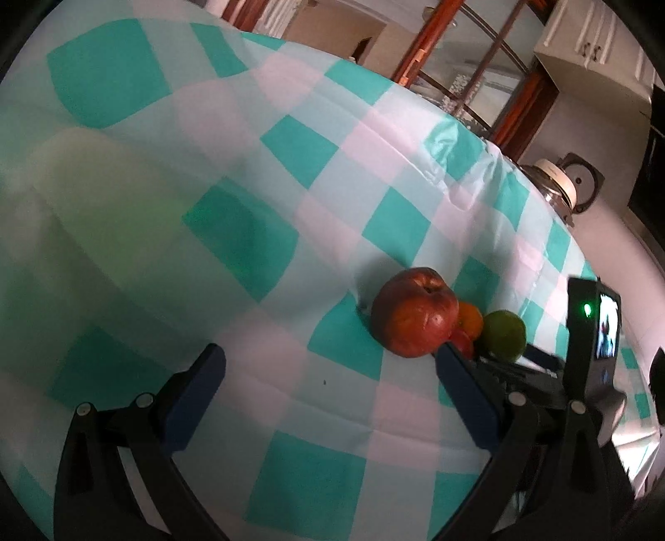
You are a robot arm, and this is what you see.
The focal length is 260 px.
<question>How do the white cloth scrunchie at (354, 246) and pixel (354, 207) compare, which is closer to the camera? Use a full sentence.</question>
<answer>I can't find the white cloth scrunchie in this picture.</answer>
<question>At which pixel can you see the teal-and-white checked tablecloth, and how far away, in metres?</question>
<answer>(265, 125), 0.171 m</answer>
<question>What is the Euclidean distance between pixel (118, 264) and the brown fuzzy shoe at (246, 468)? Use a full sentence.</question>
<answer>I'd need a view that shows the brown fuzzy shoe, and this one doesn't.</answer>
